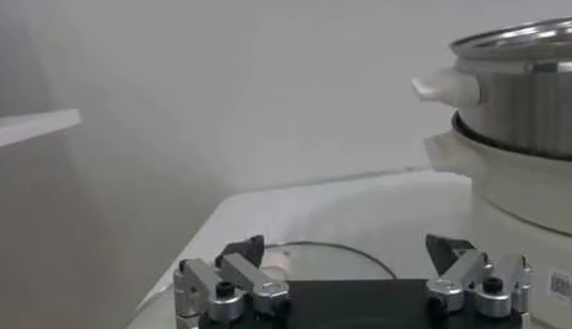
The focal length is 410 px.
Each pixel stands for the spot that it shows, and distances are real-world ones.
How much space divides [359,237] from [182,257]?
0.236 m

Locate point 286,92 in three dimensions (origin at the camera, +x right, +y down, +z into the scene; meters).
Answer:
(0.002, -0.121, 0.681)

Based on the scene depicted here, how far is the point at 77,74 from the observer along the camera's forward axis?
74.1 centimetres

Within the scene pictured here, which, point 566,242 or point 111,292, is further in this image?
point 111,292

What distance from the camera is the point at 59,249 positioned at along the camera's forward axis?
87.1 centimetres

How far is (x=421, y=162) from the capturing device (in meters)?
0.675

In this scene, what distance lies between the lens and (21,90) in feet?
2.533

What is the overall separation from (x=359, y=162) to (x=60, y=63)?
553 mm

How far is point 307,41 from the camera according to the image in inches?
25.48

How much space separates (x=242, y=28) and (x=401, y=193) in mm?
366

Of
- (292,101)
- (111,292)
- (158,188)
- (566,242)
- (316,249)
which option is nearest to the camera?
(566,242)

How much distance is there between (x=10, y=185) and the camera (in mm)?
844

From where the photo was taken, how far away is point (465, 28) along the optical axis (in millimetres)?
594

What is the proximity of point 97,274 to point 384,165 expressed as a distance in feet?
2.060

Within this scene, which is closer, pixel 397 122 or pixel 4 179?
pixel 397 122

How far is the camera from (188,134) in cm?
73.8

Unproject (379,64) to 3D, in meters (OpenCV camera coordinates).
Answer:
(0.152, -0.161, 0.637)

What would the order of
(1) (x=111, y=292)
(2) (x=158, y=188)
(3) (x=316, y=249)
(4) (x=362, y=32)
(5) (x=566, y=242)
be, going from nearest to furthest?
(5) (x=566, y=242) → (3) (x=316, y=249) → (4) (x=362, y=32) → (2) (x=158, y=188) → (1) (x=111, y=292)

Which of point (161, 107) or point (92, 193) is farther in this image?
point (92, 193)

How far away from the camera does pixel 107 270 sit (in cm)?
86.7

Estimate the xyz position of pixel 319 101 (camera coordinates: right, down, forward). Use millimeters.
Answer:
(58, -106, 675)

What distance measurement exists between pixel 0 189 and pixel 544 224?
94.5cm

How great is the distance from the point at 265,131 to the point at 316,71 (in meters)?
0.136
